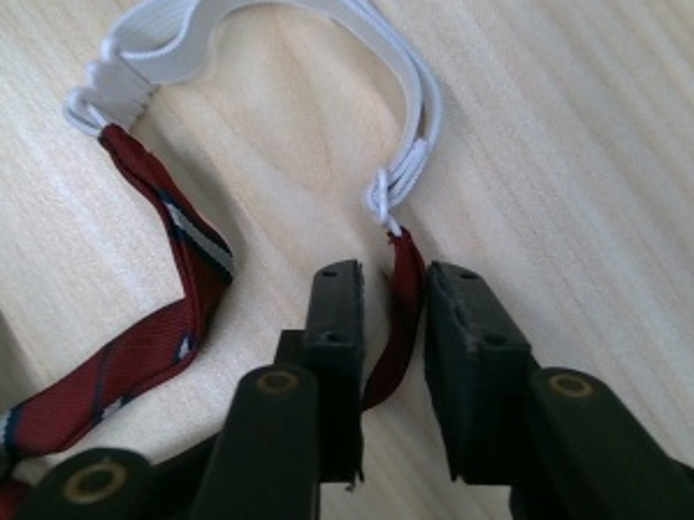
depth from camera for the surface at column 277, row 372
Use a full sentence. In this image, the depth of the surface at column 277, row 372 is roughly 0.069 m.
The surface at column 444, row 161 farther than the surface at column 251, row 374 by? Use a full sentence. The camera's distance to the surface at column 444, row 161 is greater than its distance to the surface at column 251, row 374 by 0.043 m.
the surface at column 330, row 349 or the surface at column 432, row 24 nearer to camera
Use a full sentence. Between the surface at column 330, row 349 and the surface at column 432, row 24, the one more in the foreground is the surface at column 330, row 349.
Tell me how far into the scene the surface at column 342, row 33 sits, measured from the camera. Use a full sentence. From where the picture was taken, the surface at column 342, row 33 is about 0.112 m away.
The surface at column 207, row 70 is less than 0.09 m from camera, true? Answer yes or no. No
